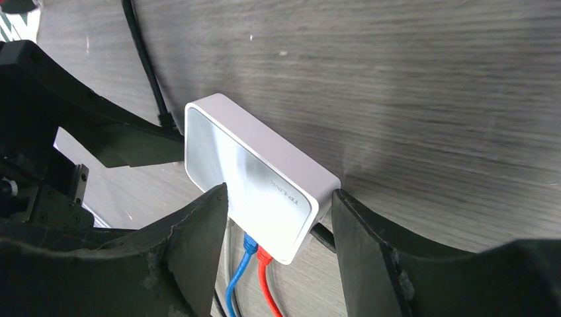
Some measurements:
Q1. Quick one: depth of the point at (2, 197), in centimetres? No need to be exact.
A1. Close to 14 centimetres.

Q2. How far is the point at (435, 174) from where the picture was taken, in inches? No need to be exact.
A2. The point at (435, 174) sits about 5 inches away.

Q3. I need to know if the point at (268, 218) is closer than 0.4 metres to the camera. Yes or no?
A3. Yes

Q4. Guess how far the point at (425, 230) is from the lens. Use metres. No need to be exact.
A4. Roughly 0.13 metres.

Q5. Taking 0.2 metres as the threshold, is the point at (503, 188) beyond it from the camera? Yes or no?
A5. No

